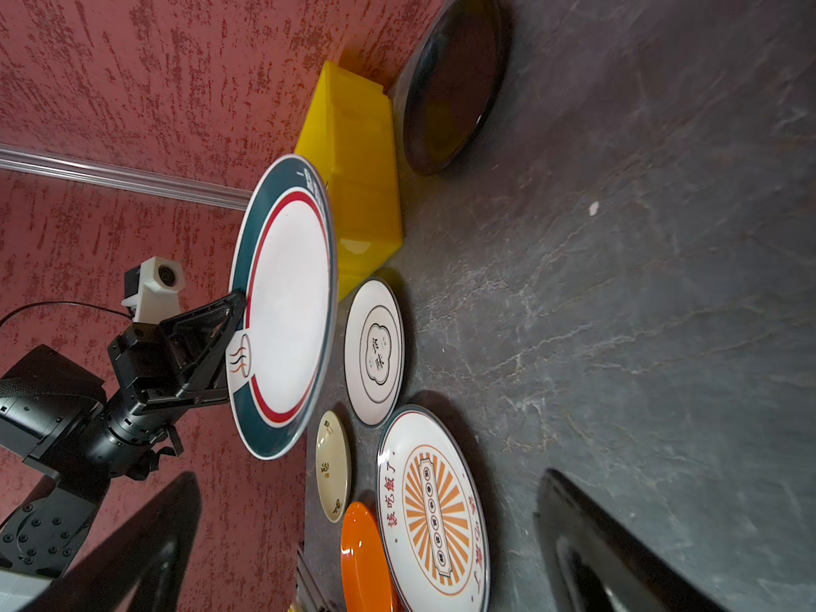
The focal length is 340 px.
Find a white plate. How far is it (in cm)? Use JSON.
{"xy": [374, 328], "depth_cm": 46.8}
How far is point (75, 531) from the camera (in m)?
0.284
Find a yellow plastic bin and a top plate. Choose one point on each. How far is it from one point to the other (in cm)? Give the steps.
Yellow plastic bin: at (346, 141), depth ≈ 40.8 cm
Top plate: at (285, 260), depth ≈ 24.2 cm
Offset across the image ≈ 15.3 cm
Depth offset = 40.8 − 24.2 = 16.6 cm
Distance = √(offset across the image² + depth offset²) = √(15.3² + 16.6²) = 22.6 cm
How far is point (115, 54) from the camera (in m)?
0.466
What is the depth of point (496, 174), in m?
0.286
